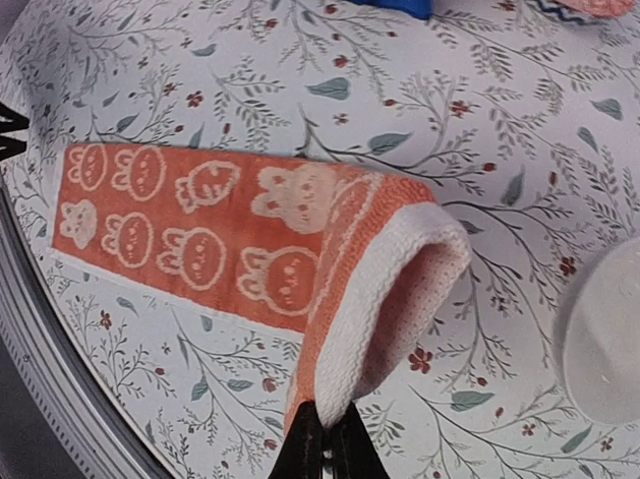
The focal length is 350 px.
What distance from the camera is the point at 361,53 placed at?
0.787 ft

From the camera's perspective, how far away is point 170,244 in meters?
0.268

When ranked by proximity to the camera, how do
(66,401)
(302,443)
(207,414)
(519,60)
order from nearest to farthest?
(302,443)
(519,60)
(207,414)
(66,401)

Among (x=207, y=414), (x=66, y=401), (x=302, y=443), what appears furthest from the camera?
(x=66, y=401)

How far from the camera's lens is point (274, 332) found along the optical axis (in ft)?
0.823

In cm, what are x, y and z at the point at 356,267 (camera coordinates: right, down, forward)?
(0.9, 0.7, 8.4)

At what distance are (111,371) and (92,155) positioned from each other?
22.0 centimetres

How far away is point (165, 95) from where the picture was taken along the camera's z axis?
0.922 ft

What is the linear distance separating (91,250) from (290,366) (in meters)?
0.219

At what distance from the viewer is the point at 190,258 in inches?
10.42

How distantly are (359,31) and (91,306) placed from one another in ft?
1.177

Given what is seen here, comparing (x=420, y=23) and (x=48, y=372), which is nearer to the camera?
(x=420, y=23)

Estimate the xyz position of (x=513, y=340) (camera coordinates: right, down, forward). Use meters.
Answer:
(0.135, 0.071, 0.211)

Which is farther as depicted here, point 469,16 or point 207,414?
point 207,414

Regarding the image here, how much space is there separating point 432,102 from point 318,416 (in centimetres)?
22.0

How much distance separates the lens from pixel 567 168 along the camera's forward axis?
20.3cm

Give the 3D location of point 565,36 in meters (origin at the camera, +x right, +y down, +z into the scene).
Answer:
(0.201, -0.167, 0.200)

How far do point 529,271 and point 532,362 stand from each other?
0.067 meters

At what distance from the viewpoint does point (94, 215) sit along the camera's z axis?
29.0 cm

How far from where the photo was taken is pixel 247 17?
0.866 ft

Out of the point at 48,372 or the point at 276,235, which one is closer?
the point at 276,235

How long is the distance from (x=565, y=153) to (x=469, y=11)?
5.31 inches

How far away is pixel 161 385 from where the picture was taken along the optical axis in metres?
0.275
